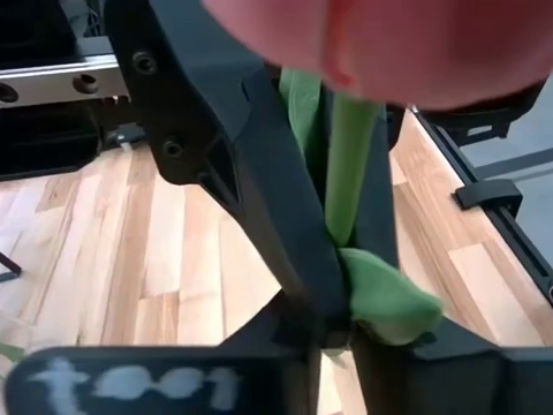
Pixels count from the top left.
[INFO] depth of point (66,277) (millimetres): 440
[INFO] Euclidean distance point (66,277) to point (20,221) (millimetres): 155
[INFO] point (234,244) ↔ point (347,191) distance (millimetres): 353
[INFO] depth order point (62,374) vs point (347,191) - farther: point (347,191)
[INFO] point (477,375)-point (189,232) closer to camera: point (477,375)
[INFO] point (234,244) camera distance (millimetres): 411
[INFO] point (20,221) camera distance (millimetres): 531
